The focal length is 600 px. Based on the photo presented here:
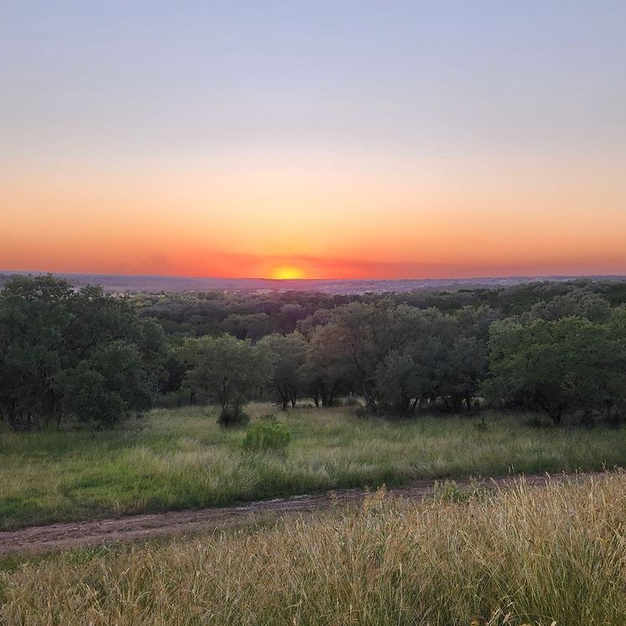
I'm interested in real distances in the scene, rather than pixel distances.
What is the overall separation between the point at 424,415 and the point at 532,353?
30.1 ft

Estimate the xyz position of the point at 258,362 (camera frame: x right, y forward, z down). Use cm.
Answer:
(-320, 3539, 291)

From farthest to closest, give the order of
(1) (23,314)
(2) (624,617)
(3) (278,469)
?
(1) (23,314)
(3) (278,469)
(2) (624,617)

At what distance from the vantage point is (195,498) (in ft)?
50.4

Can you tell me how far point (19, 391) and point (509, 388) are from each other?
24678 mm

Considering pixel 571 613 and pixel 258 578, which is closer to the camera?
pixel 571 613

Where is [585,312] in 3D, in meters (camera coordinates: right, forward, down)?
(21.52, 47.86, -0.01)

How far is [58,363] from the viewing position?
98.4 ft

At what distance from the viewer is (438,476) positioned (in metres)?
17.6

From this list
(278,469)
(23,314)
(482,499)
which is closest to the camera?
(482,499)

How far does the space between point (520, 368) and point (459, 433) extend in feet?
17.4

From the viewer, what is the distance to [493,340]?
113 ft

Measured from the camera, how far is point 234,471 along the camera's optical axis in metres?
17.0

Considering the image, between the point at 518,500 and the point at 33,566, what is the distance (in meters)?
6.95

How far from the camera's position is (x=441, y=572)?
12.7ft

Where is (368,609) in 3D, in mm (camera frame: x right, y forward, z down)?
(298, 3296, 1606)

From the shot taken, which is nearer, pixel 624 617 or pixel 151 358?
pixel 624 617

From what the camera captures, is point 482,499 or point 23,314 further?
point 23,314

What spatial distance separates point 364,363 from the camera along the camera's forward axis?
127 ft

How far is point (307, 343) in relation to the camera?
151 ft

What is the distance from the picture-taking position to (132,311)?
35.7 metres

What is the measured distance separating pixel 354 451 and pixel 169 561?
46.5 feet

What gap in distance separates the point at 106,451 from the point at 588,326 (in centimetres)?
2257
